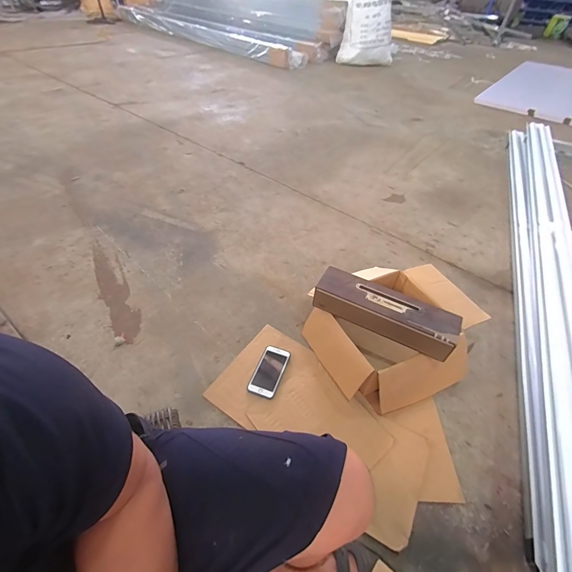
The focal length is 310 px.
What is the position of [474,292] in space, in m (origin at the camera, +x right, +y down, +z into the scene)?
(0.729, 0.025, 1.209)

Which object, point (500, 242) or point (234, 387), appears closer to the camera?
point (234, 387)

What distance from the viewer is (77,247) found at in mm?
1267

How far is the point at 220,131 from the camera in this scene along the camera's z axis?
84.38 inches

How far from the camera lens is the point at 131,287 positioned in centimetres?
113.3

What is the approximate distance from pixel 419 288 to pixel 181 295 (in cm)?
80.4

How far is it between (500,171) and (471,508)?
6.658ft

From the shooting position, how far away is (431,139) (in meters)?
2.303

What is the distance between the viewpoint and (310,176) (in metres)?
1.737

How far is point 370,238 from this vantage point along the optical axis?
4.595 ft

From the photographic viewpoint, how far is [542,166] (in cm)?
168.1

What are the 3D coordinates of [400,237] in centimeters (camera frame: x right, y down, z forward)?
(52.1, -22.1, 141.6)

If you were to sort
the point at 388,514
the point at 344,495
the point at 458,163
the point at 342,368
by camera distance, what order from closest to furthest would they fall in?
the point at 344,495 → the point at 388,514 → the point at 342,368 → the point at 458,163

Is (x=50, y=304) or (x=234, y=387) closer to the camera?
(x=234, y=387)

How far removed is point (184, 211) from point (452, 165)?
170.4 cm

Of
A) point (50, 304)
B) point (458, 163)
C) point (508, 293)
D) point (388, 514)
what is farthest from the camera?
point (458, 163)

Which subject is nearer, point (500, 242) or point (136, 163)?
point (500, 242)

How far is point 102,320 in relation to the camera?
1.025m

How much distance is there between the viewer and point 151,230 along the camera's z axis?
4.469ft

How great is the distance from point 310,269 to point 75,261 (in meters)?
0.921

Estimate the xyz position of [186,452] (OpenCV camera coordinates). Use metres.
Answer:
(-0.119, 0.201, 0.376)

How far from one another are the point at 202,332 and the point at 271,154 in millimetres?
1336

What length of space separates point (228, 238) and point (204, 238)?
10.1 cm
